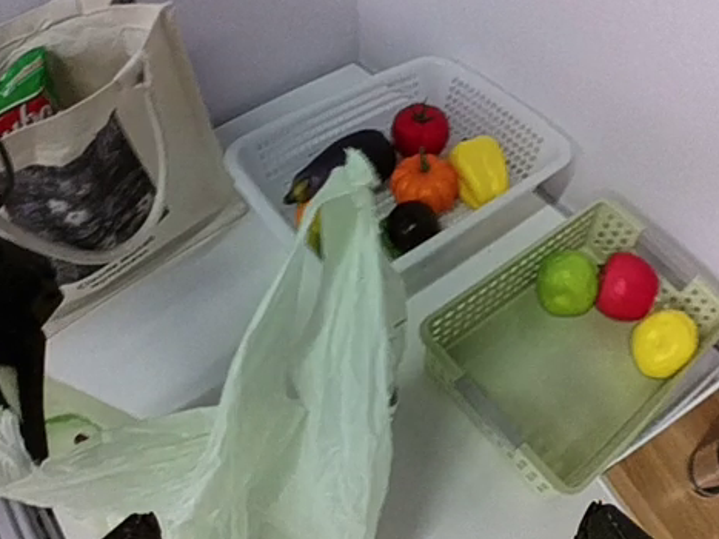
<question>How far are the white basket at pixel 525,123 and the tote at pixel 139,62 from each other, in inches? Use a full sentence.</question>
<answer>Measured point to point, the white basket at pixel 525,123 and the tote at pixel 139,62 are 17.9 inches apart.</answer>
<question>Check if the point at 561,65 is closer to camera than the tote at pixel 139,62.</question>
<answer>No.</answer>
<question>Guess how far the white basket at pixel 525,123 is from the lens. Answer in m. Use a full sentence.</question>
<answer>The white basket at pixel 525,123 is at a depth of 0.625 metres.</answer>
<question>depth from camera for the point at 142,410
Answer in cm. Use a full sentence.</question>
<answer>From the lens, the point at 142,410 is about 51.9 centimetres away.</answer>
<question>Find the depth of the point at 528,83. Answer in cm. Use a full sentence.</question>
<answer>The z-distance from the camera to the point at 528,83 is 62.5 centimetres.</answer>
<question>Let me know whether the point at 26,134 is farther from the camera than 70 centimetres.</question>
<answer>No.</answer>
